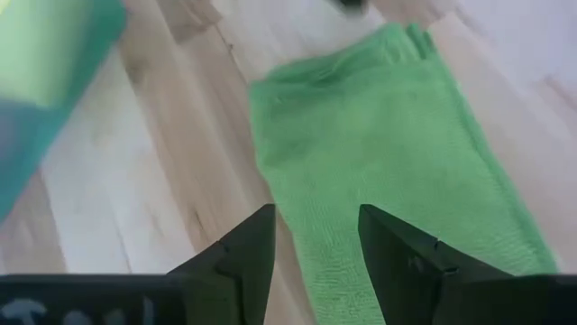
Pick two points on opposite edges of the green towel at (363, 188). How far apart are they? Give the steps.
Physical span: about 11.9 cm
Edge pixels: (285, 219), (485, 142)
Span in pixels = sqrt((485 - 285)^2 + (219 - 142)^2) = 214 px
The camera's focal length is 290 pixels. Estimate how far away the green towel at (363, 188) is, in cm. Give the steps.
Depth = focal length * physical span / span in pixels = 290 * 11.9 / 214 = 16.1 cm
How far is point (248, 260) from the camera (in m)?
0.065
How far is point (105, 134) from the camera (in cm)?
20.9
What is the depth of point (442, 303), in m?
0.058
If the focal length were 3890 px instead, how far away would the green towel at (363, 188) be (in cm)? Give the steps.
Depth = focal length * physical span / span in pixels = 3890 * 11.9 / 214 = 216.3 cm
